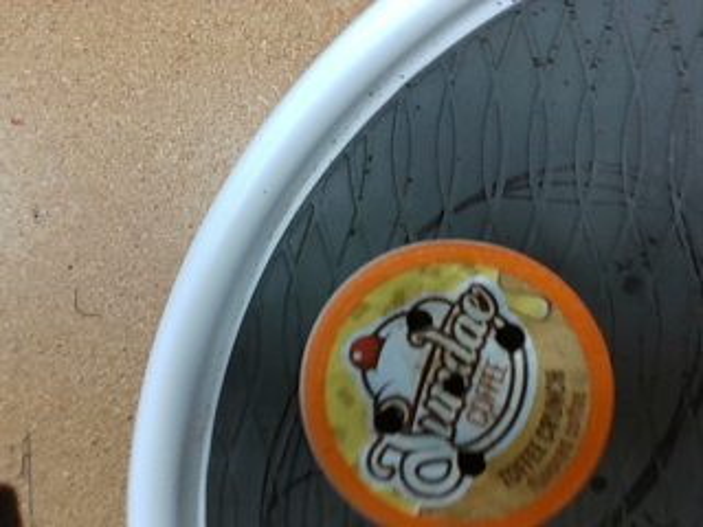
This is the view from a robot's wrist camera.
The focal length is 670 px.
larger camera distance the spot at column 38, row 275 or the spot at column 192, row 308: the spot at column 38, row 275
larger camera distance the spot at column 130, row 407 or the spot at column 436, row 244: the spot at column 130, row 407
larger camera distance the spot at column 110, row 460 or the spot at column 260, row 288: the spot at column 110, row 460
